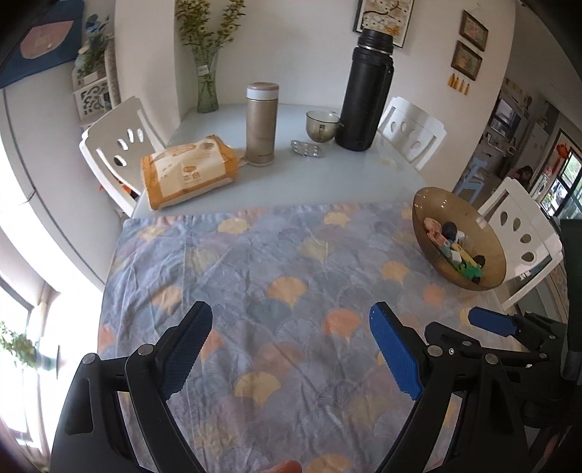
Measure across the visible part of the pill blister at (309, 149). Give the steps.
Real size: about 9.1 cm
Edge pixels: (290, 145), (323, 153)
Apparent size = sqrt((323 - 290)^2 + (153 - 145)^2) = 34 px
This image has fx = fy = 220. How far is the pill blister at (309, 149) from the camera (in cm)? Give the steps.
Depth = focal length * real size / apparent size = 220 * 9.1 / 34 = 58.9 cm
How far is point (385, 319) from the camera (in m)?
0.097
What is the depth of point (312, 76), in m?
0.786
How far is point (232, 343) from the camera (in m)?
0.257
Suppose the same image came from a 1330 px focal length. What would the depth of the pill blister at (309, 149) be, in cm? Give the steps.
Depth = focal length * real size / apparent size = 1330 * 9.1 / 34 = 356.0 cm
